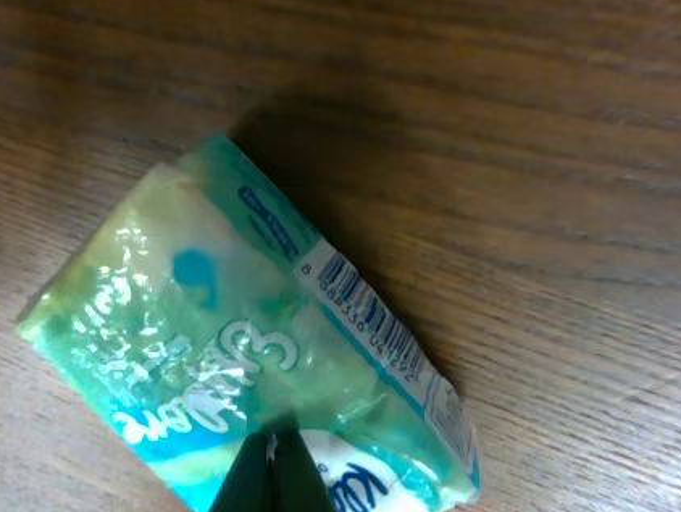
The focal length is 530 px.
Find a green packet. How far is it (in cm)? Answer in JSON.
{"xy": [210, 323], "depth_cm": 8.6}
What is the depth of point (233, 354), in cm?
8.7
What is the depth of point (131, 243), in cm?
8.7
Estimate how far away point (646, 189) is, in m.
0.081
